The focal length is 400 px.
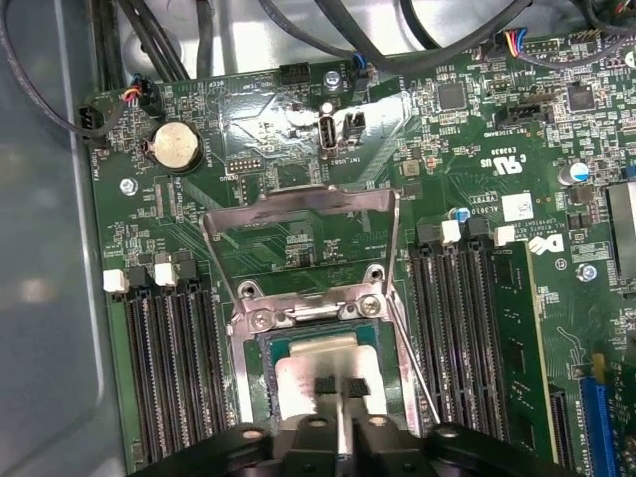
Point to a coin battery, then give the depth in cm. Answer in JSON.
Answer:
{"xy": [177, 147], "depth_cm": 17.0}

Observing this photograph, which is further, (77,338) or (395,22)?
(395,22)

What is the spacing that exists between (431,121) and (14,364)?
181 mm

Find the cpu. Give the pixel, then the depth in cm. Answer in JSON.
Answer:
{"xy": [300, 371], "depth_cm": 16.4}

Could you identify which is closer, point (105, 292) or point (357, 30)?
point (357, 30)

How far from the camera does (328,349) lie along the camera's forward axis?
0.545ft

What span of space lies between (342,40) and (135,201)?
0.123 m

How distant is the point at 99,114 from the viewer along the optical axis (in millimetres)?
173

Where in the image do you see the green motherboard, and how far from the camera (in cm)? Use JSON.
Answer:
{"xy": [469, 178], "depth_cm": 17.6}

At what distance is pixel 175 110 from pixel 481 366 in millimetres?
176

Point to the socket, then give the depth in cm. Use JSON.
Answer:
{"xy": [310, 316], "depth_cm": 16.8}

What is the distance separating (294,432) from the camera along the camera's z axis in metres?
0.116

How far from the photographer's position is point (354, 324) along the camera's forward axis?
0.168m

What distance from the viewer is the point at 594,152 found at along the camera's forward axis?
177 mm

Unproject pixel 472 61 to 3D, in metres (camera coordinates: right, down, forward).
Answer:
(0.070, -0.080, 0.178)

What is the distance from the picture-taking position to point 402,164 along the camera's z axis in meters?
0.175

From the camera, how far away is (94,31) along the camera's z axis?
192 mm

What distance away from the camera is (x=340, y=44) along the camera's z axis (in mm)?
191

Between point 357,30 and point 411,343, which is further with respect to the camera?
point 411,343

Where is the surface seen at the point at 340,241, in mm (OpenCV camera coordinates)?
(10, 1, 175)

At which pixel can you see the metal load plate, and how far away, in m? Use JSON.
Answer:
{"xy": [300, 198], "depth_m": 0.175}

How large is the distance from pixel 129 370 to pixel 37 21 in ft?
0.482
